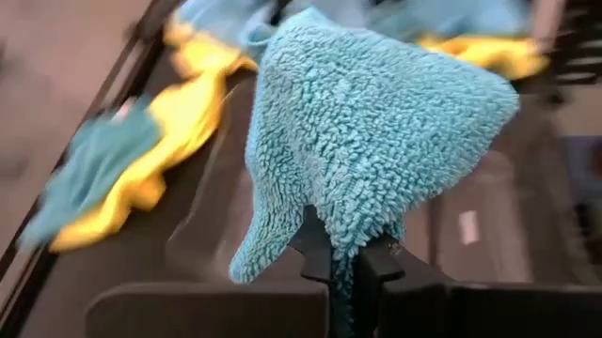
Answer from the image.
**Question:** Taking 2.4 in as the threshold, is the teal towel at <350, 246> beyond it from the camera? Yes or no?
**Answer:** yes

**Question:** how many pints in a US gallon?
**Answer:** There are 8 US pints in a US gallon.

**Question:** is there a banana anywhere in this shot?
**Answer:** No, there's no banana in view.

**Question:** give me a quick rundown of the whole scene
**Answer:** A fuzzy light blue cloth is pinched between dark gripper jaws in the foreground. Behind it, more blue, teal and yellow cloths are draped along the edge of something dark. The background is blurry.

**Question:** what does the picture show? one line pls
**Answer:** A gripper holding up a textured blue cloth, with blurry blue and yellow cloths behind it.

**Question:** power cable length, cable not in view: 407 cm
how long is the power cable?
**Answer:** The power cable is 407 cm long.

